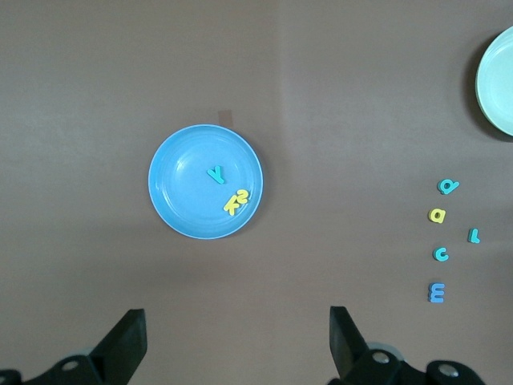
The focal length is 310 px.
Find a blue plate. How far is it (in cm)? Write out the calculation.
Location: (189, 194)
Opposite edges: (148, 181), (262, 181)
Size in the image = 262 - 148 = 114 px
Real size ≈ 19.6 cm
Depth = focal length * real size / size in the image = 310 * 19.6 / 114 = 53.3 cm
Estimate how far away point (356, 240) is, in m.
0.567
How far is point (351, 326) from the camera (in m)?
0.128
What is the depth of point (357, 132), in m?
0.552
